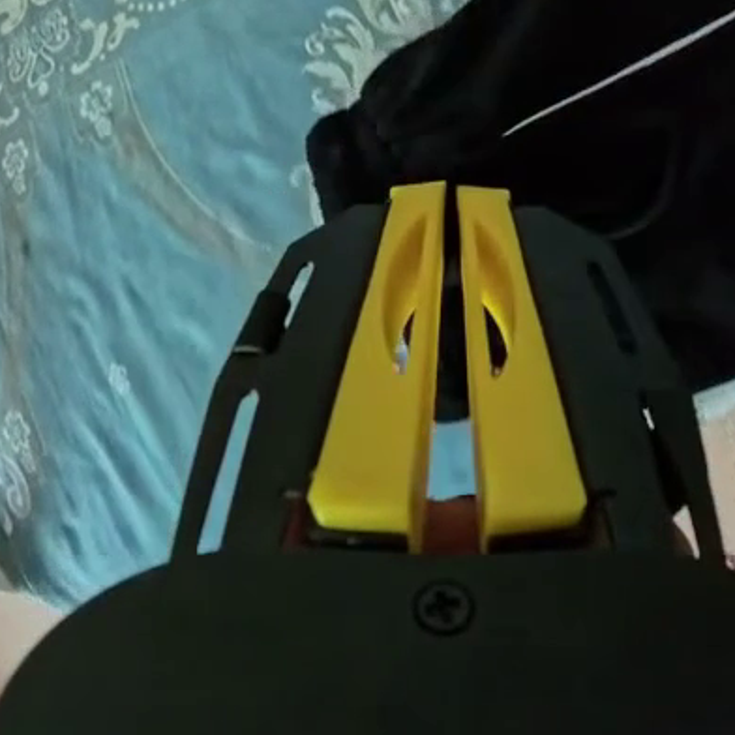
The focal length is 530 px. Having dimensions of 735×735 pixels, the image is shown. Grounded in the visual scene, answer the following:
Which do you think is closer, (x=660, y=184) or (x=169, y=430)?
(x=660, y=184)

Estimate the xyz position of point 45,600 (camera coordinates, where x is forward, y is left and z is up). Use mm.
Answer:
(568, 387, -305)

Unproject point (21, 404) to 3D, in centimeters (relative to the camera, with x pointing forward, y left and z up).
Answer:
(52.2, 37.4, -6.2)

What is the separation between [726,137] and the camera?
295 millimetres

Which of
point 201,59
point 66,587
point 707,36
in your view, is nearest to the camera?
point 707,36

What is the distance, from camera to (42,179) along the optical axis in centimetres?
47.5

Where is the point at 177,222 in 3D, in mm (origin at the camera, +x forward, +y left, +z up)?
(437, 169, 118)

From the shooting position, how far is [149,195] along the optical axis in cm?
44.2

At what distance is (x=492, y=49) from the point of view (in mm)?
329

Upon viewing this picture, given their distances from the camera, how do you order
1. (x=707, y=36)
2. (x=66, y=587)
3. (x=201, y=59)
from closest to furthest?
1. (x=707, y=36)
2. (x=201, y=59)
3. (x=66, y=587)

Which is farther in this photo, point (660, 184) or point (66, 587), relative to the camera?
point (66, 587)

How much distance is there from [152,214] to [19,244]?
0.19 m

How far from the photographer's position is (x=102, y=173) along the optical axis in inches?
17.83

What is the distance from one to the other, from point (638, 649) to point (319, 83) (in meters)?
0.43

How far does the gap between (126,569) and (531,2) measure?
640 millimetres

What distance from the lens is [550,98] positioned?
325 mm

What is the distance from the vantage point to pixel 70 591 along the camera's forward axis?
1.805 ft

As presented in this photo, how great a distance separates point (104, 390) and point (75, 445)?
76 millimetres

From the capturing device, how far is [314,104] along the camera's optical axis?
1.280 feet

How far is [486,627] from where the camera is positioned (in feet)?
0.18

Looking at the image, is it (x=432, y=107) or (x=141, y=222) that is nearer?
(x=432, y=107)

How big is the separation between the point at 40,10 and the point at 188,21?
9.19 inches

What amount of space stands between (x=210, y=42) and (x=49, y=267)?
0.28m
